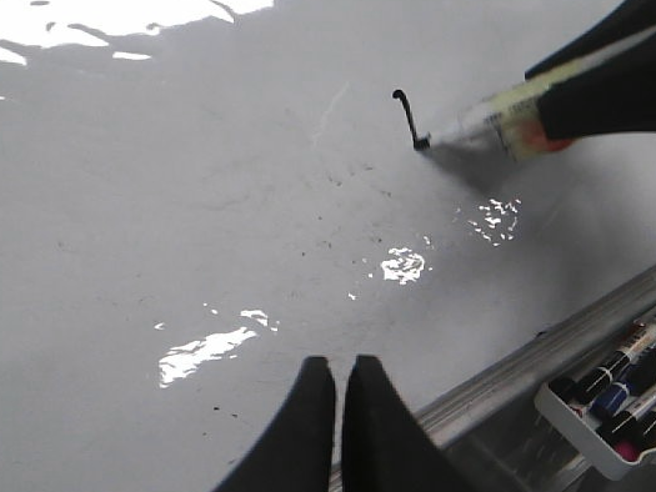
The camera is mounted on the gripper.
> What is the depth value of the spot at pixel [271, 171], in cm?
25.6
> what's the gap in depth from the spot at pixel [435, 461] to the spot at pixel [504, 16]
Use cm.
26.1
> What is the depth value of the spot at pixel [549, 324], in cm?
32.2
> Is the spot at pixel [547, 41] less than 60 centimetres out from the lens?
yes
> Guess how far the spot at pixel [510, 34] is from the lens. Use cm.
34.0
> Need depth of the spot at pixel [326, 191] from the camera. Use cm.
26.7
